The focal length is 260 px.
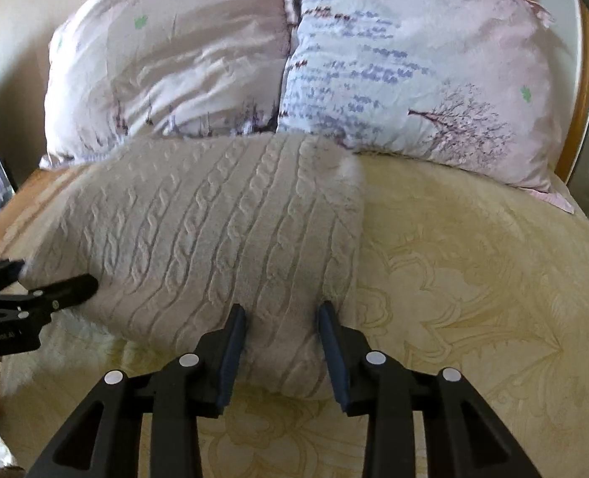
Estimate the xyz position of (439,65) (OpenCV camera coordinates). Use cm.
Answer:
(16.2, -19.2, 20.5)

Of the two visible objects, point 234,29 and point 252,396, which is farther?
point 234,29

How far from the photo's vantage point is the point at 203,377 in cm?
6.9

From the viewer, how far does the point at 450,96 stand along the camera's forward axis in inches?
8.52

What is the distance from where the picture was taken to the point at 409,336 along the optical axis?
13.5cm

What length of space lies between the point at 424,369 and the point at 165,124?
15.52 inches

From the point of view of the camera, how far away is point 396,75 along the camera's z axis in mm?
226

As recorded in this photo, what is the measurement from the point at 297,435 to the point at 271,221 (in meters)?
0.115

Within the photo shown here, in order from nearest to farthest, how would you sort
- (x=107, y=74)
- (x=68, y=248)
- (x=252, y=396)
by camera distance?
(x=252, y=396)
(x=68, y=248)
(x=107, y=74)

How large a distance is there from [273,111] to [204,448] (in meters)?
0.348

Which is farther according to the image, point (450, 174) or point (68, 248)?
point (450, 174)

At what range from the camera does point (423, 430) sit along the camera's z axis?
0.093m

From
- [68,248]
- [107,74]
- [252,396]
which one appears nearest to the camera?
[252,396]

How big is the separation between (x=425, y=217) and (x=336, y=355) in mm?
178

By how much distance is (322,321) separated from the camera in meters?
0.109

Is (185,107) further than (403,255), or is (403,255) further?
(185,107)

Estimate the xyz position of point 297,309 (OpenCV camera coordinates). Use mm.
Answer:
(1, 34, 121)

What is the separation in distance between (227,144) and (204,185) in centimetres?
6.3

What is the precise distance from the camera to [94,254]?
0.455 ft

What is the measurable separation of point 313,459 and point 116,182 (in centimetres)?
22.8

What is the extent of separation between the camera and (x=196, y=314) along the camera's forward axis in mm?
120

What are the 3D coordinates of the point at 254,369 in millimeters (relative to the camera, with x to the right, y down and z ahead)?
(-18, 59, 105)

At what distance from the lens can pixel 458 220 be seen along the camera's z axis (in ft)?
0.692
